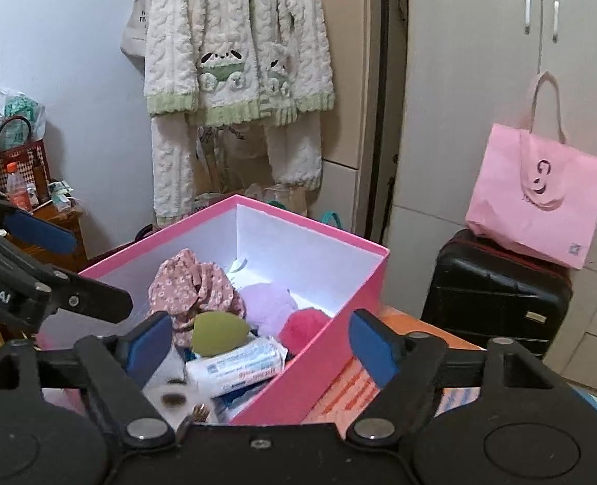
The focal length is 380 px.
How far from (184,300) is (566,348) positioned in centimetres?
113.2

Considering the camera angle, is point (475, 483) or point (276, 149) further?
point (276, 149)

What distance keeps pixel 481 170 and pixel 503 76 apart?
245 mm

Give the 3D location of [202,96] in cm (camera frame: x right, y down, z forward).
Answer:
(-23.0, -36.0, 87.7)

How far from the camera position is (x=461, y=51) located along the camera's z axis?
2.650 ft

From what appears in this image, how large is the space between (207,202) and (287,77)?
1.598 feet

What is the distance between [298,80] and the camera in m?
1.039

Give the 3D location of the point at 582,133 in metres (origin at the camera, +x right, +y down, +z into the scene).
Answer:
(0.690, -0.249, 0.708)

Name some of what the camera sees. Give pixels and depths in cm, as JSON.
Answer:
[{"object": "sponge", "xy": [219, 332], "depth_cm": 32.7}, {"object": "box", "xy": [308, 230], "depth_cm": 41.9}]

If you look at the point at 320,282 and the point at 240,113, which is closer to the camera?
the point at 320,282

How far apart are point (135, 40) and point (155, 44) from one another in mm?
549

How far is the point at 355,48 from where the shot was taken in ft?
3.478

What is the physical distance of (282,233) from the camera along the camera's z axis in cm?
44.1

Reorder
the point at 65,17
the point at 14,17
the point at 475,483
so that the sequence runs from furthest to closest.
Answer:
the point at 65,17
the point at 14,17
the point at 475,483

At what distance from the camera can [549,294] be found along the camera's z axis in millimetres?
716

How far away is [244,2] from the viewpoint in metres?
0.830

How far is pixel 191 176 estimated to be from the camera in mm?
1006

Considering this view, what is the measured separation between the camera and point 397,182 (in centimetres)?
106.5
